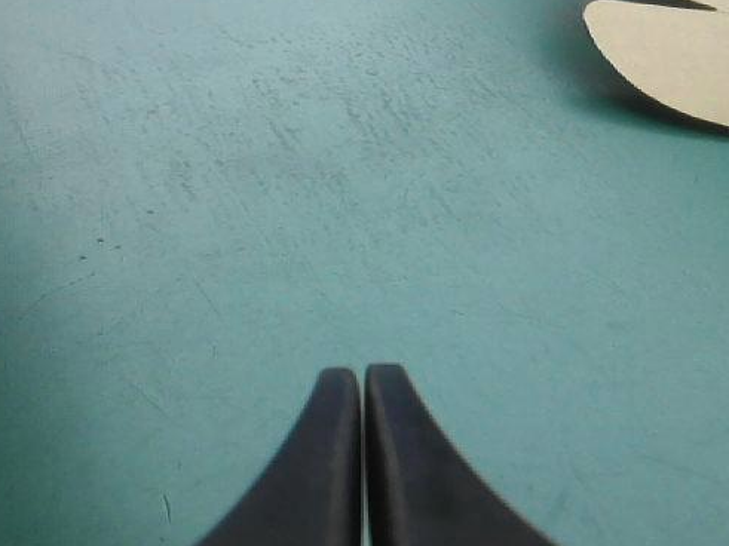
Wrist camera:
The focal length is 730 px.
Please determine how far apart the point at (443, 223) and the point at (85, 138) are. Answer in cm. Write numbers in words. Twenty-one centimetres
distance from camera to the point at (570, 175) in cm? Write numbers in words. Forty-three centimetres
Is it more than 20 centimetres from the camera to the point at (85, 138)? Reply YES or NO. YES
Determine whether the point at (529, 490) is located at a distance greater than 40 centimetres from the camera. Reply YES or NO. NO
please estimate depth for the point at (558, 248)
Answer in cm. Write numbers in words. Thirty-nine centimetres
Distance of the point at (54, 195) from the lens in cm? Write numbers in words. Thirty-nine centimetres
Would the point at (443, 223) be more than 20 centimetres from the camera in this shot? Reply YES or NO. YES
